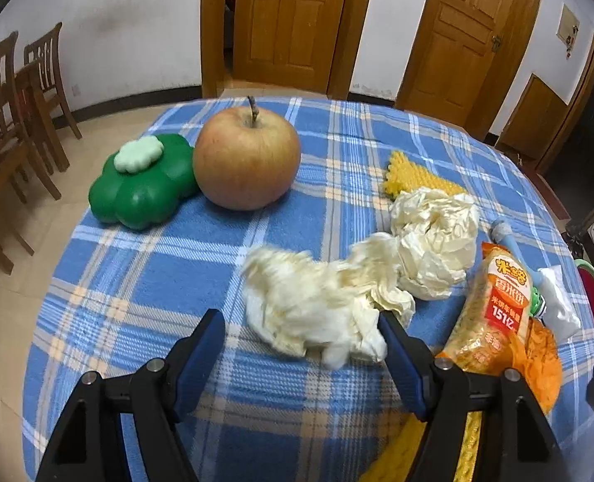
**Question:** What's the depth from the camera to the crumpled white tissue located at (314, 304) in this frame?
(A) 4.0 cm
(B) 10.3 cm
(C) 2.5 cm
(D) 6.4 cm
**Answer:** B

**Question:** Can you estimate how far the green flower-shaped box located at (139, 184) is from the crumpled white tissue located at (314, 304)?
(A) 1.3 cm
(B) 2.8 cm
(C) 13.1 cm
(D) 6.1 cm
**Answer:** C

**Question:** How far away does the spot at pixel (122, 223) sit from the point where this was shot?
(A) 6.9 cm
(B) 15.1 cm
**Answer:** B

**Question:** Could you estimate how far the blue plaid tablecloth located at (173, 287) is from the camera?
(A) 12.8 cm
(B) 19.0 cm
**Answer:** A

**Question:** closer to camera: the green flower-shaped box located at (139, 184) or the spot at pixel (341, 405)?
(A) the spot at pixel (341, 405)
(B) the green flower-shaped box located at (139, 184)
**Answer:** A

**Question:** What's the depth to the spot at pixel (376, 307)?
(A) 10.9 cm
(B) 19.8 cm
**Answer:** A

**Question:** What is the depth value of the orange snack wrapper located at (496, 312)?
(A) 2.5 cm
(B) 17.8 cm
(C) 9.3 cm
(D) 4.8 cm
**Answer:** C

